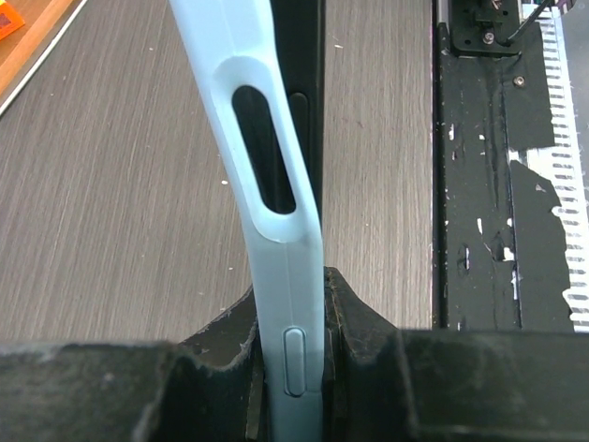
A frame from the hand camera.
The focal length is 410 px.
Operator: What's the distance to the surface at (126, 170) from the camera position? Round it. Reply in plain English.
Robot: Depth: 38 cm.
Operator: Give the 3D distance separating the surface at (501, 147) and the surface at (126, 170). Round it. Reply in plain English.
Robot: Close to 35 cm.
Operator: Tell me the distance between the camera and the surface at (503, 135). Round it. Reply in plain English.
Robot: It's 38 cm away.
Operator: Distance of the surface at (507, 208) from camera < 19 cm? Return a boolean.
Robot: false
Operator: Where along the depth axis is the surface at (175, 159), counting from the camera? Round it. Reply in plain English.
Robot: Maybe 39 cm.
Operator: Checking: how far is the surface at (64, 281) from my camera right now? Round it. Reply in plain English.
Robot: I'd estimate 35 cm.
